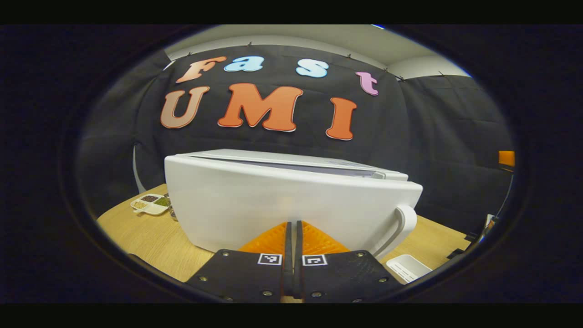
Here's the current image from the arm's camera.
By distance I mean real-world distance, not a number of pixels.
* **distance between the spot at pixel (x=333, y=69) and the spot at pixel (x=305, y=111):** 389 mm.
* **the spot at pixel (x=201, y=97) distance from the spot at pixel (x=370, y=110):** 916 mm.
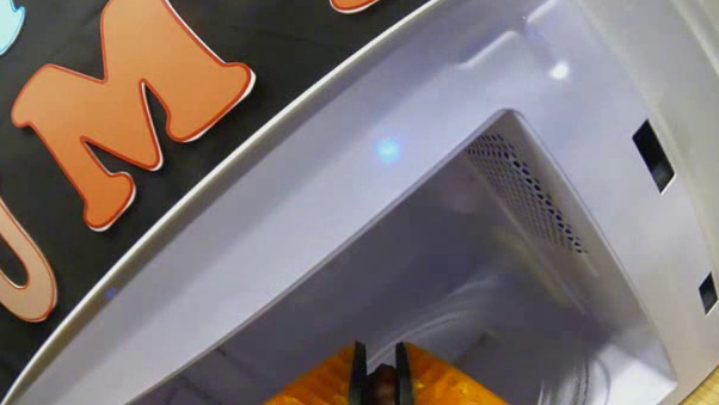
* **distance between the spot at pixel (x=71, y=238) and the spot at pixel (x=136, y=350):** 584 mm.
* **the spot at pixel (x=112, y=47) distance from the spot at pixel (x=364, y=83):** 587 mm.
